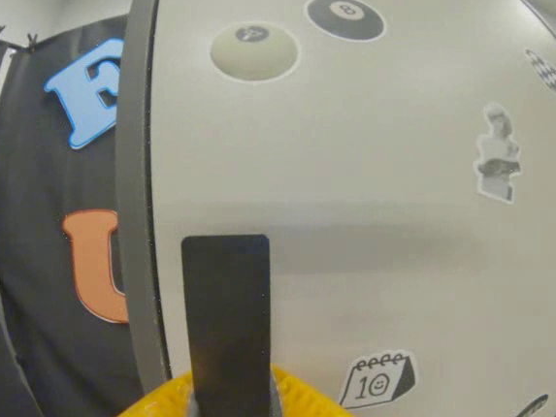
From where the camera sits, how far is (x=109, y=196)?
2.441 feet

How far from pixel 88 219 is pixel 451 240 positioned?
0.834m

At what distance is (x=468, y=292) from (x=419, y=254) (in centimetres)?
4.4

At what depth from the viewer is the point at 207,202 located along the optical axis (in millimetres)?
142

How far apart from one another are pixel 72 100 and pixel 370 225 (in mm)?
971

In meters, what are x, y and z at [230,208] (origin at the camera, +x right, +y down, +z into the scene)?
(-0.021, 0.000, 0.142)

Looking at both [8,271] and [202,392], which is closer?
[202,392]

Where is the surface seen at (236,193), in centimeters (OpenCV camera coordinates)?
(-1.9, -0.8, 14.3)

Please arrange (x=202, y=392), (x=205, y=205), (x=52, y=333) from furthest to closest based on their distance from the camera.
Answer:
(x=52, y=333) → (x=205, y=205) → (x=202, y=392)

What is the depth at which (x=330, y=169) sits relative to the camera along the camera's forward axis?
0.483 ft

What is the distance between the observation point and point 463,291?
0.149 m

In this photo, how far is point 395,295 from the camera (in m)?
0.146

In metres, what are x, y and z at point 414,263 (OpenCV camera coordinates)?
(0.070, 0.029, 0.148)

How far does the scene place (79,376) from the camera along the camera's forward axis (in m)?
0.640

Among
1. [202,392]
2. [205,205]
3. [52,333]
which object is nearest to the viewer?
[202,392]

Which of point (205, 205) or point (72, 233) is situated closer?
point (205, 205)

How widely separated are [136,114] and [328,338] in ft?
0.524

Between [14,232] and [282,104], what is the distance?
972 mm

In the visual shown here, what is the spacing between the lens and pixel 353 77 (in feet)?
0.497

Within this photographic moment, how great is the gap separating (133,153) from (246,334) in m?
0.109

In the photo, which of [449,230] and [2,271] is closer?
[449,230]

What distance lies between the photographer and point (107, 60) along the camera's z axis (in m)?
0.771

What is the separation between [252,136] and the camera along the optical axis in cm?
14.6
